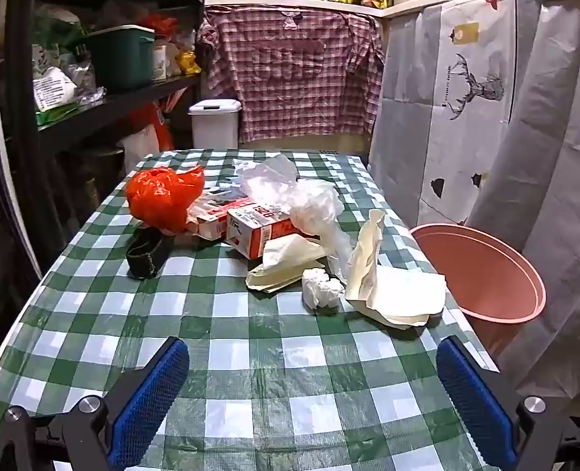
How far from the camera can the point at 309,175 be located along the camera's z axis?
58.4 centimetres

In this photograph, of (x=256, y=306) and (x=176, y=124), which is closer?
(x=256, y=306)

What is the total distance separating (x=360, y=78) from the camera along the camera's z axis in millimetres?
1298

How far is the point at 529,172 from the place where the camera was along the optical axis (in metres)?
0.463

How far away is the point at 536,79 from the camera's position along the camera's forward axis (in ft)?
1.309

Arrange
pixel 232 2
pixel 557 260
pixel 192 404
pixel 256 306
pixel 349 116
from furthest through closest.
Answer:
pixel 349 116
pixel 232 2
pixel 557 260
pixel 256 306
pixel 192 404

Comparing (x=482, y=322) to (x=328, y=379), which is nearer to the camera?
(x=328, y=379)

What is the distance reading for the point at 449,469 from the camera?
0.147 metres

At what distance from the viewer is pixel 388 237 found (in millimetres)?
398

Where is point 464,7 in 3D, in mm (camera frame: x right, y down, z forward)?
(434, -605, 565)

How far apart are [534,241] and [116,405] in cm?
65.9

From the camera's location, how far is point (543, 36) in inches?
14.11

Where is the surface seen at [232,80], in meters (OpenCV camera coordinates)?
(-0.258, -0.676, 1.249)

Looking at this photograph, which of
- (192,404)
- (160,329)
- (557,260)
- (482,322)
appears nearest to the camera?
(192,404)

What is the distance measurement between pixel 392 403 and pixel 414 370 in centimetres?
3.8

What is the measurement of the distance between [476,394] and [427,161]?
0.925 metres

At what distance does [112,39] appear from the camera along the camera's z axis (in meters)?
0.527

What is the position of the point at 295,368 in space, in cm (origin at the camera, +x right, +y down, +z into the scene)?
(0.3, 10.2, 22.8)

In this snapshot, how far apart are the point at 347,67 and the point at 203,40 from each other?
0.641 metres

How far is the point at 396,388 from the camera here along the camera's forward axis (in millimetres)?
211

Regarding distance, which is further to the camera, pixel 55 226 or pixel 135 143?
pixel 135 143

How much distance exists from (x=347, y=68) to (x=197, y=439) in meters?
1.435

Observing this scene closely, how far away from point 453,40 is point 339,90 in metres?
0.721
